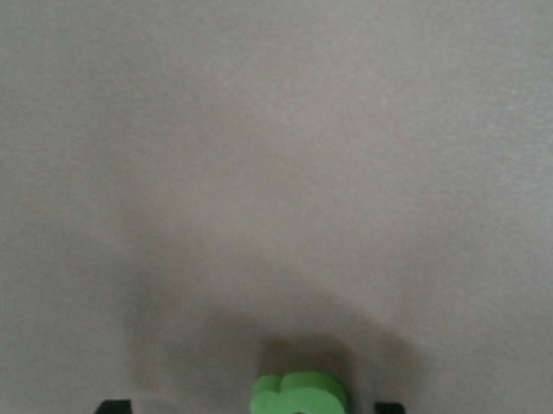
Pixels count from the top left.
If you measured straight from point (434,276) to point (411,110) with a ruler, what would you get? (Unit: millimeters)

Roughly 39 millimeters.

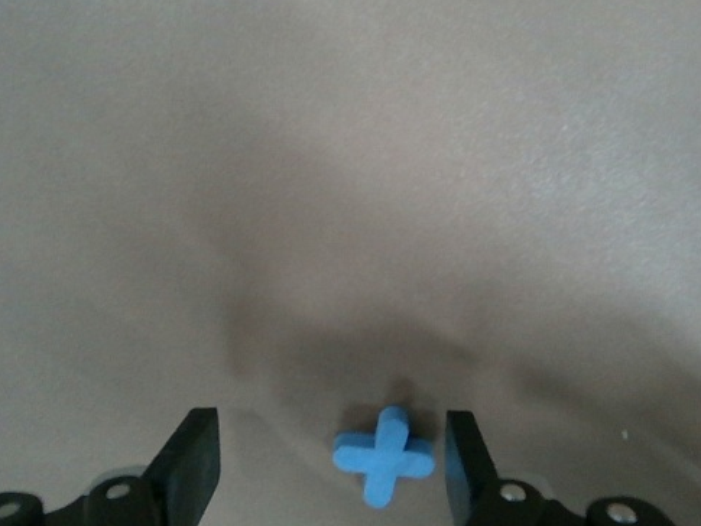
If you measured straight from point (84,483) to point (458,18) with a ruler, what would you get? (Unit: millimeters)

Roughly 173 millimeters.

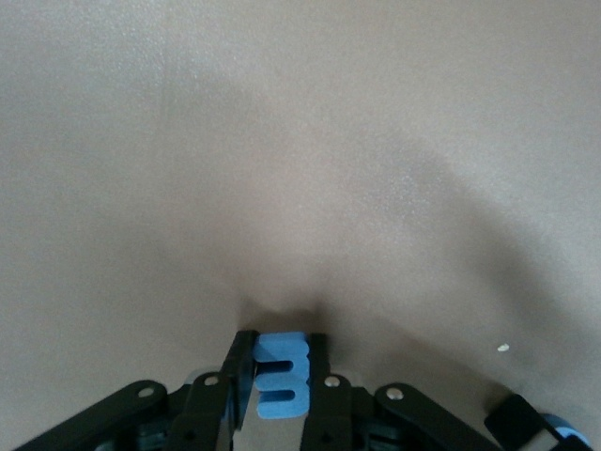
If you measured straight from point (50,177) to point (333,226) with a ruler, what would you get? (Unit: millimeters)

Roughly 111 millimeters.

